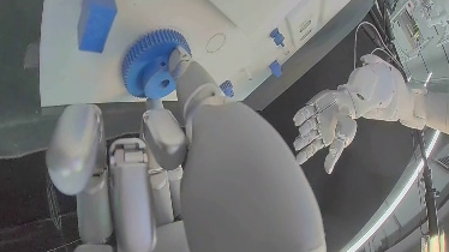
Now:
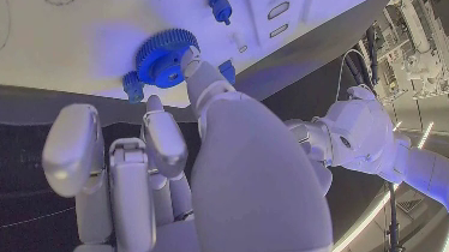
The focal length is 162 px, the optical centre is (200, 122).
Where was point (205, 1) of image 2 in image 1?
[269, 35]
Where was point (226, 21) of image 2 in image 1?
[282, 45]
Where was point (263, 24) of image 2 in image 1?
[297, 35]
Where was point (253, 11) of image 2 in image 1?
[292, 32]
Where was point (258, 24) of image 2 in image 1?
[294, 36]
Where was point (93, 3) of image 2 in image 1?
[224, 49]
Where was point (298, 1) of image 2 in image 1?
[316, 17]
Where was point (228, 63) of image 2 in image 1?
[276, 62]
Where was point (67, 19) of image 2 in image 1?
[210, 58]
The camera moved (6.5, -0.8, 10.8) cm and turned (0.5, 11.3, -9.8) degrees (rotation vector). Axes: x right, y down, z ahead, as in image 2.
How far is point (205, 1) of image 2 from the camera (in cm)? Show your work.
In image 1: (269, 35)
Lens distortion: too large to triangulate
Depth by eye: about 10.8 cm
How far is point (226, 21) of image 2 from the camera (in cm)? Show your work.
In image 1: (282, 45)
Lens distortion: too large to triangulate
Depth by eye: about 10.6 cm
